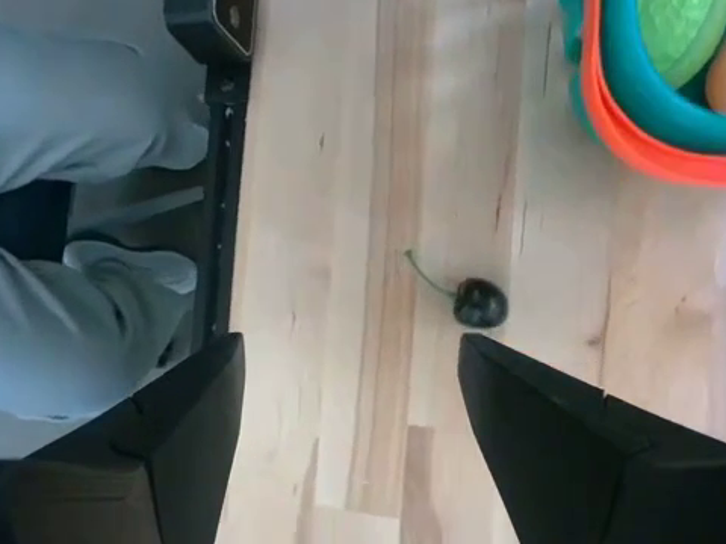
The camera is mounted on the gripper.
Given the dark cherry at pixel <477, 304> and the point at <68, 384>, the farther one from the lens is the point at <68, 384>.
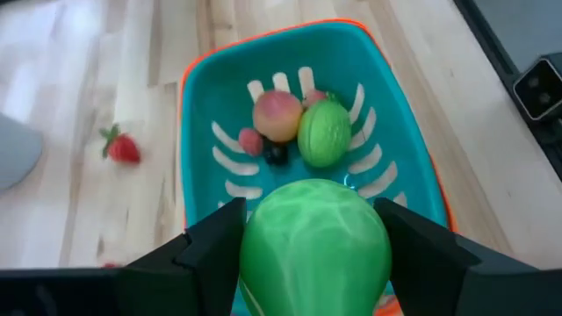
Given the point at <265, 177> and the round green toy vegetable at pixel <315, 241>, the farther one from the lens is the point at <265, 177>.
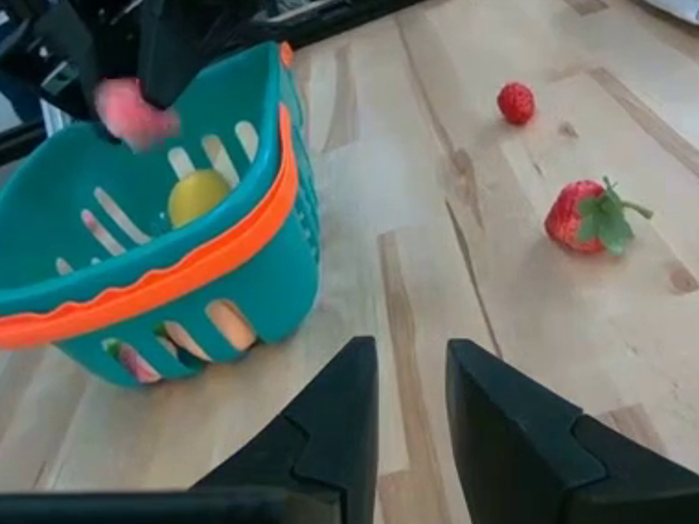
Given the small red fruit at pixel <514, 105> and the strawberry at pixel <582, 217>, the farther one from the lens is the small red fruit.
